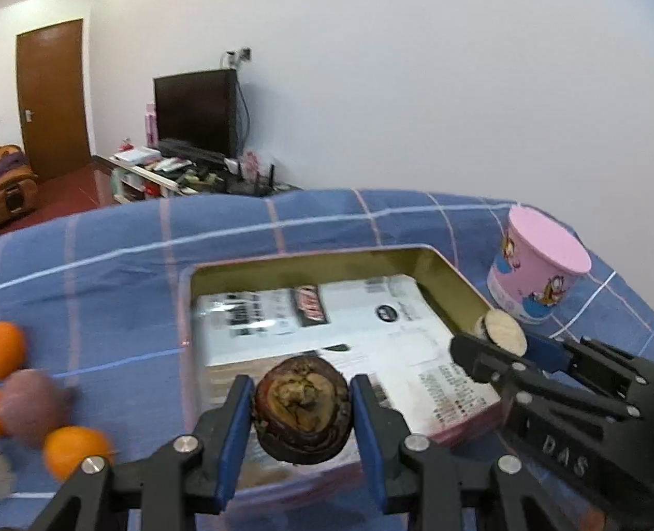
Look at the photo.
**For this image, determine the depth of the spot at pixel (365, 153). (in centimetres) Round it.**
Maybe 115 centimetres.

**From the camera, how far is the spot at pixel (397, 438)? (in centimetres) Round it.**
The spot at pixel (397, 438) sits about 7 centimetres away.

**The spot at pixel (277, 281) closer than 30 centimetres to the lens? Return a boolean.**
true

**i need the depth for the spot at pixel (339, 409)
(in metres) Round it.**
0.10 metres, roughly.

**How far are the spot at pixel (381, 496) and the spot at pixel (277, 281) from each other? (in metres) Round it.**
Close to 0.19 metres.

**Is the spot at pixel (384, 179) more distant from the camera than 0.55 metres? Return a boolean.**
true

